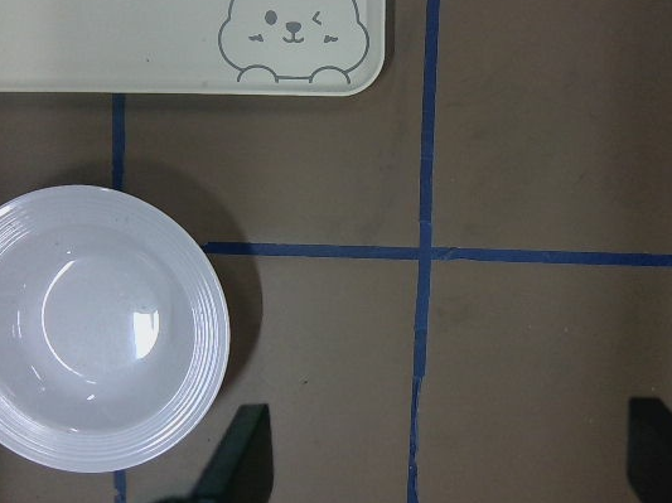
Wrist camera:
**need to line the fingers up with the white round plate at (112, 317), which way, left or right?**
left

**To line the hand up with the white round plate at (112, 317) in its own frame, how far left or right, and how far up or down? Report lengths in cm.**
24cm left / 6cm down

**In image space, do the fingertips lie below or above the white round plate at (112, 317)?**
below

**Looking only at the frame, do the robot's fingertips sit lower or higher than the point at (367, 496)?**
higher

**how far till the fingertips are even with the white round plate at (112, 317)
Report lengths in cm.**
around 30cm

